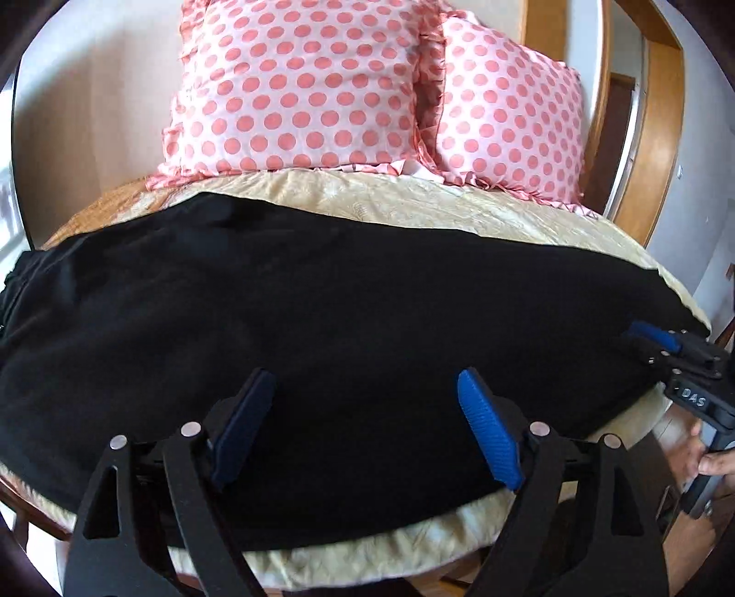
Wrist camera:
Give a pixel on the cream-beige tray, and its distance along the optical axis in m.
I don't see any cream-beige tray in this image.
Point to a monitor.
I can't spot any monitor.
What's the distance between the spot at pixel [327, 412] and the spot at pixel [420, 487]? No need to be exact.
0.05 m
